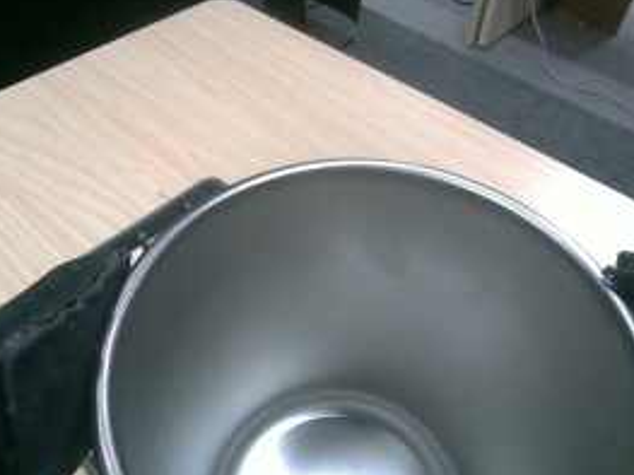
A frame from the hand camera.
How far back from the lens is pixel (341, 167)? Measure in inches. approx. 3.6 in
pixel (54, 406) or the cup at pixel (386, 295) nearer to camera pixel (54, 406)
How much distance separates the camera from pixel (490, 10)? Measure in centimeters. approx. 154.2 cm
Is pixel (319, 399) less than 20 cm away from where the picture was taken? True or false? true
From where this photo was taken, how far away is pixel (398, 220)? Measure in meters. approx. 0.096 m
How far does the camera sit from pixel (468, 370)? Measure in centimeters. approx. 9.9 cm
